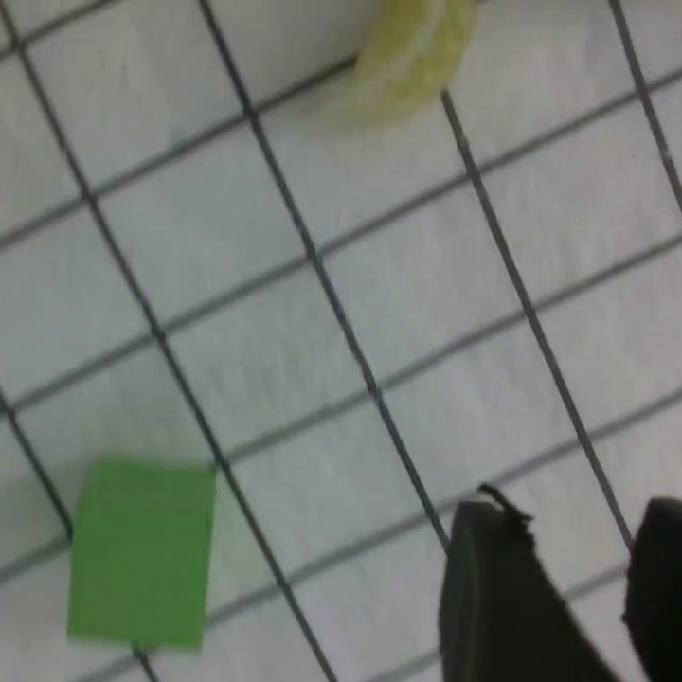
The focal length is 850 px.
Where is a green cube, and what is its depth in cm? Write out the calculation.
Position in the image: (142, 524)
Edges: (134, 644), (148, 463)
Size in the image = √((148 - 134)² + (644 - 463)²) = 182 px
Physical size ≈ 4.6 cm
Distance = focal length × physical size / size in the image = 850 × 4.6 / 182 = 21.5 cm
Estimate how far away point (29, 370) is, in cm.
23.1
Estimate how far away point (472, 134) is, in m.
0.224
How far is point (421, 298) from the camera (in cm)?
23.1
